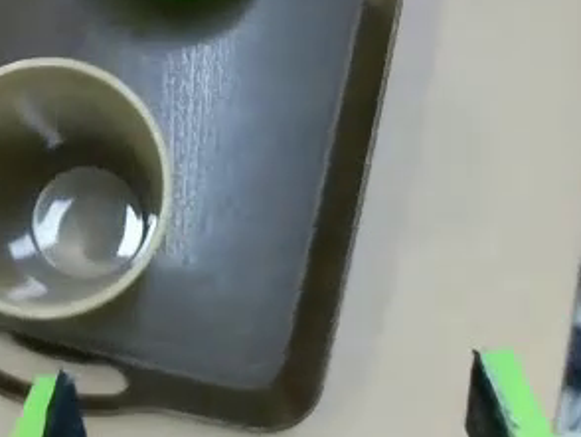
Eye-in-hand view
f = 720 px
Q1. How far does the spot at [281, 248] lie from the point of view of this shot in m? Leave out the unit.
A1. 0.404

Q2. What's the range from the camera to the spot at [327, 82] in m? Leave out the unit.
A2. 0.421

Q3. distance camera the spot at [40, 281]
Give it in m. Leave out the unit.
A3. 0.372

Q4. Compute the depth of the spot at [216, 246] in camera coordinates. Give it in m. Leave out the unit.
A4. 0.397

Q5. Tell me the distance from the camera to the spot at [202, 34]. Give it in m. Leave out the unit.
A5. 0.410

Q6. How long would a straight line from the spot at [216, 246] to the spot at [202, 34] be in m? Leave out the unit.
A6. 0.124

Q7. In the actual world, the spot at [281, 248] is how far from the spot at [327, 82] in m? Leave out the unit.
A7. 0.103

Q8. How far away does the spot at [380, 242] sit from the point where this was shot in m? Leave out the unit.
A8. 0.419

